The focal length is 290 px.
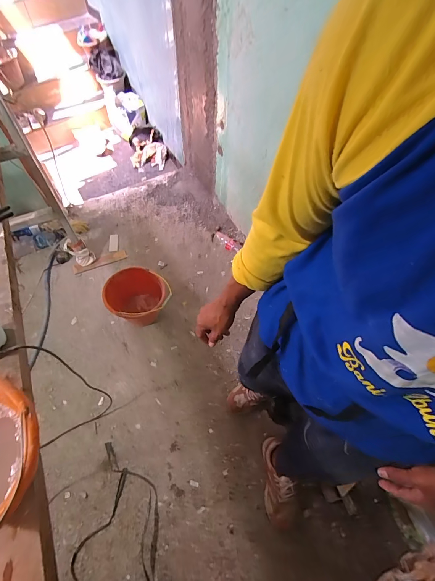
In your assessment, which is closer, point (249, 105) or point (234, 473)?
point (234, 473)

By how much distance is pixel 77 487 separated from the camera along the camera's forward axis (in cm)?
104.7

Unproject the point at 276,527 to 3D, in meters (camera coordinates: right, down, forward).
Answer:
(0.200, 0.850, 1.061)

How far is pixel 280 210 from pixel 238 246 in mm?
1350

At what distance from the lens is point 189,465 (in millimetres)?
1135

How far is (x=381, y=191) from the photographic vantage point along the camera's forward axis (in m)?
0.204

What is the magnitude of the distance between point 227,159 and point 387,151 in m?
1.547

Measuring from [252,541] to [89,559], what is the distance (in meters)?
0.576

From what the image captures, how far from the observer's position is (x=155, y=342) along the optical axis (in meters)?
1.394

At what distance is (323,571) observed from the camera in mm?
1011

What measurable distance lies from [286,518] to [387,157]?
1.226 meters

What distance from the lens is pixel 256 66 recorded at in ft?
3.766

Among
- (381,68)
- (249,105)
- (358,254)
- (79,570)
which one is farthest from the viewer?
(249,105)

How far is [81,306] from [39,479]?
1095 mm

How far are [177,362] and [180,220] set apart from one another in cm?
92.5

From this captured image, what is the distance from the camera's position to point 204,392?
1300 millimetres

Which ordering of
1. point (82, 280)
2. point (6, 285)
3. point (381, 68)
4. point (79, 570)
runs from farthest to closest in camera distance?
point (82, 280) → point (79, 570) → point (6, 285) → point (381, 68)

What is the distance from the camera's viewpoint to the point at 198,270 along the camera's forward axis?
1634mm

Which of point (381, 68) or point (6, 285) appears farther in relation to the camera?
point (6, 285)

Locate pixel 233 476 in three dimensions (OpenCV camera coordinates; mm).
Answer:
(48, 722, 1134)

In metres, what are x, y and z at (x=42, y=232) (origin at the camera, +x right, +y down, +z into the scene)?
(-1.065, -0.348, 1.640)

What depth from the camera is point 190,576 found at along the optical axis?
3.152ft

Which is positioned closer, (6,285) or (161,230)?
(6,285)
